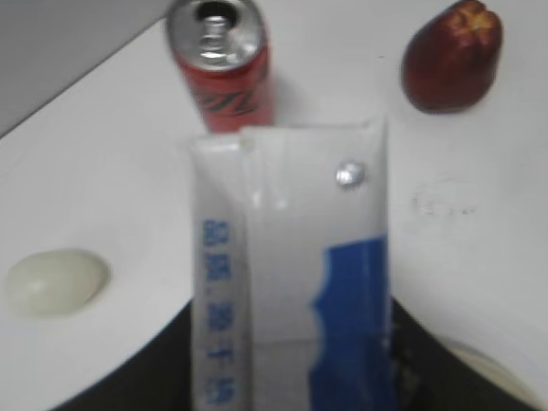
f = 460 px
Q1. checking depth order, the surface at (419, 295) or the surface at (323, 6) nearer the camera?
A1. surface at (419, 295)

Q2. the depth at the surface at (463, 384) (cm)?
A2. 7.3

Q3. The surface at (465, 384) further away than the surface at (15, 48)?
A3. no

